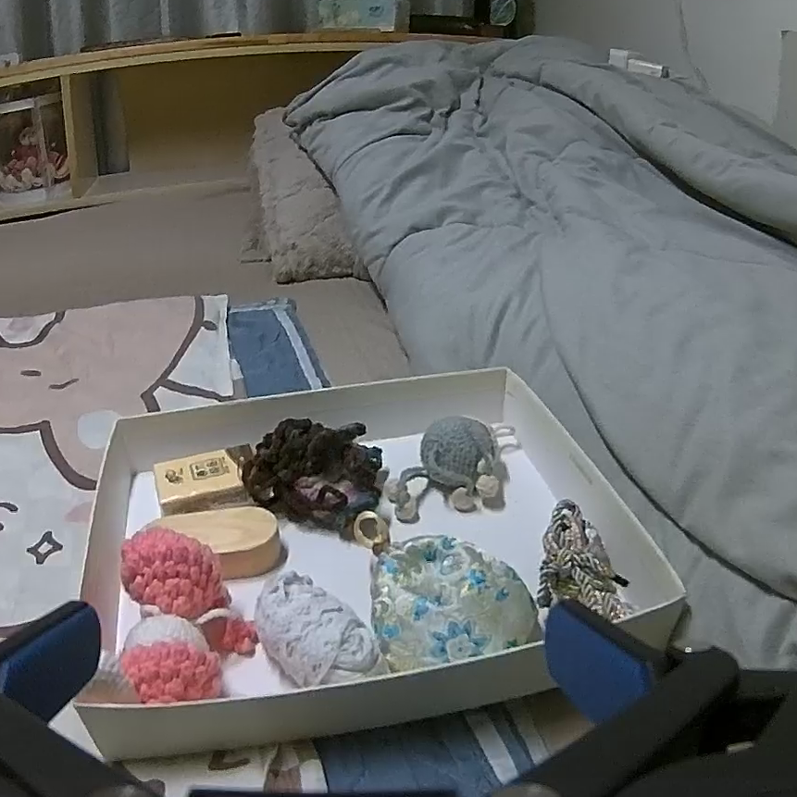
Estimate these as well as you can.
Should a planner that only sees the right half of the picture be able to grasp the yellow box @ 198,484?
no
After rotating the image 360 degrees, is the dark scrunchie on the left or right of the pink crocheted ball?
right
To set a cup at the far left of the pair in the image, next to which object should it go, the pink crocheted ball or the grey crocheted octopus?
the pink crocheted ball
Someone behind the camera is looking at the grey crocheted octopus. Which way should they turn their head to see the dark scrunchie, right or left?
left
